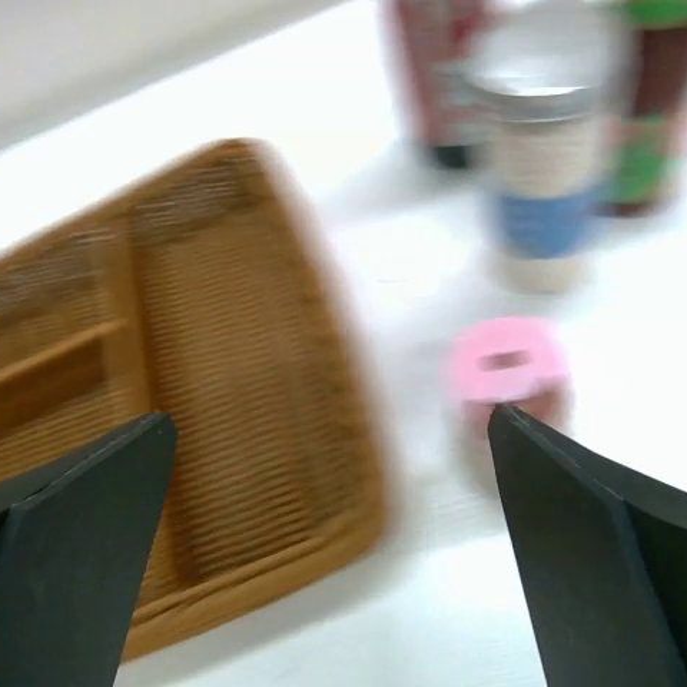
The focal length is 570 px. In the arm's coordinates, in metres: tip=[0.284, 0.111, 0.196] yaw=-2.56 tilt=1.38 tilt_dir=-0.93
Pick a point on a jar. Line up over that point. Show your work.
Jar: pixel (544, 72)
Where the gripper would land: (450, 535)
Offset right in the picture ≈ 0.078 m
Offset up in the picture ≈ 0.141 m
Picture right, in the arm's axes = (cos(yaw), sin(yaw)) = (cos(-2.56), sin(-2.56)) = (-0.836, -0.549)
Picture up, in the arm's axes = (-sin(yaw), cos(yaw)) = (0.549, -0.836)
Move = offset right × picture right + offset up × picture up = 0.078 × (-0.836, -0.549) + 0.141 × (0.549, -0.836) = (0.012, -0.161) m
Target = tip + move = (0.284, 0.111) + (0.012, -0.161) = (0.296, -0.050) m
Length of the move = √(0.012² + (-0.161)²) = 0.161 m
Lined up to begin with (within 0.02 m)? 0.161 ≥ 0.02, so no
